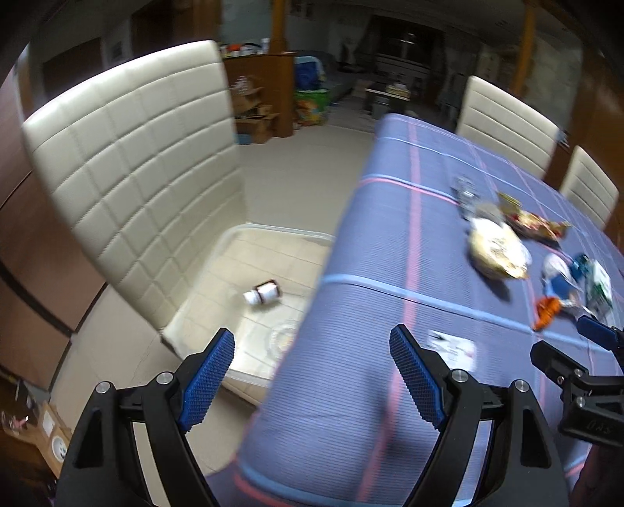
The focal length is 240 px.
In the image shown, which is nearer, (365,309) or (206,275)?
(365,309)

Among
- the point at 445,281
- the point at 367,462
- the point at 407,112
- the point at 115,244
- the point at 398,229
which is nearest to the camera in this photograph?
the point at 367,462

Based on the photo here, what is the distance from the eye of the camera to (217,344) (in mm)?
96

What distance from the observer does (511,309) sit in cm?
17.0

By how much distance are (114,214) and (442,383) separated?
0.407m

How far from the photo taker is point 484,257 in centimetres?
18.3

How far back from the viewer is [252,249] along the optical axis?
458 millimetres

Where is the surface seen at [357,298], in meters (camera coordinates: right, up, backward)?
(0.033, -0.025, -0.174)

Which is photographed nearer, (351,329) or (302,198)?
(351,329)

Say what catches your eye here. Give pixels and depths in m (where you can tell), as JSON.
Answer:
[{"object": "tiled floor", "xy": [296, 164], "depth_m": 1.765}, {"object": "small brown bottle", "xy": [263, 293], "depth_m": 0.472}, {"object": "quilted cream chair", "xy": [137, 164], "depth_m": 0.275}, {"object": "clear plastic bin", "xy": [250, 242]}]

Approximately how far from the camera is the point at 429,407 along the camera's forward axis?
6.5cm

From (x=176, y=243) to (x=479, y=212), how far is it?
0.498 meters

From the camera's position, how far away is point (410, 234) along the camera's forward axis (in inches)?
8.69

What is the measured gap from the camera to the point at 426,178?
296 mm

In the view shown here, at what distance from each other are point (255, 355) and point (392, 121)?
60.0 cm

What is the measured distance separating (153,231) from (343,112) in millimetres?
3238

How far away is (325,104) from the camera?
2218 mm

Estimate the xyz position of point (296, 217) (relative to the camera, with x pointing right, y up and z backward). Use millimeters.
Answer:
(-95, 277, -1384)
